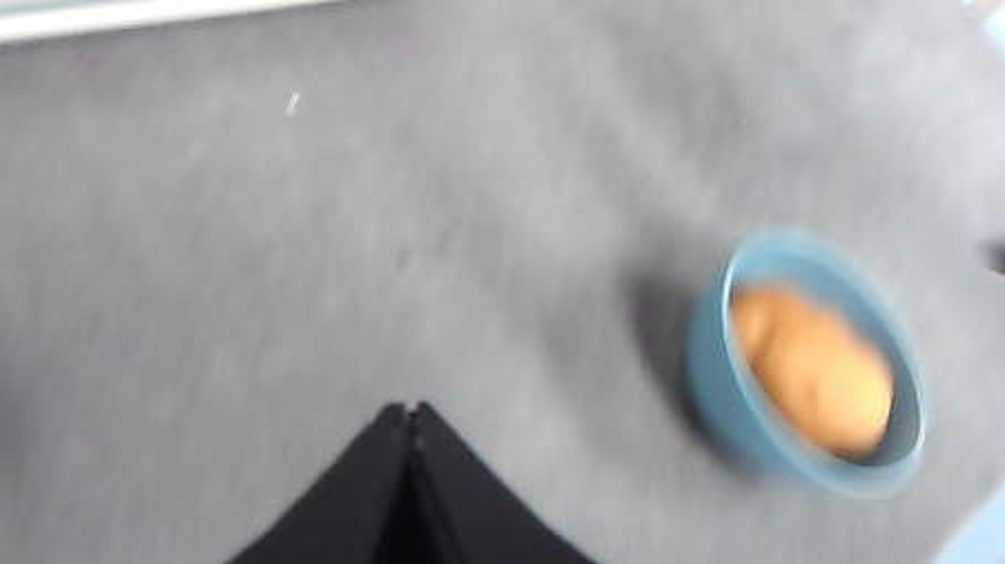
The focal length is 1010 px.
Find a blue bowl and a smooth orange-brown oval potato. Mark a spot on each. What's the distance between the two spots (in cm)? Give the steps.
Blue bowl: at (738, 415), depth ≈ 44.7 cm
Smooth orange-brown oval potato: at (823, 375), depth ≈ 46.2 cm
Difference across the image ≈ 4.6 cm
Depth difference = 46.2 - 44.7 = 1.5 cm
Total distance = √(difference across the image² + depth difference²) = √(4.6² + 1.5²) = 4.8 cm
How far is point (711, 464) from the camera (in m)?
0.48
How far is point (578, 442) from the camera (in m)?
0.45
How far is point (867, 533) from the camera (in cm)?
50.5
